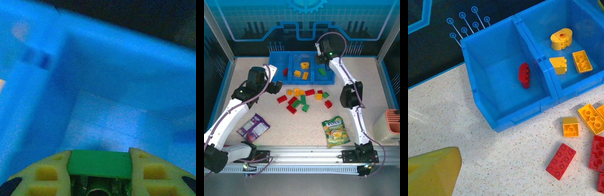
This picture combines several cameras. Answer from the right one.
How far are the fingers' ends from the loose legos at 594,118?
27.5 cm.
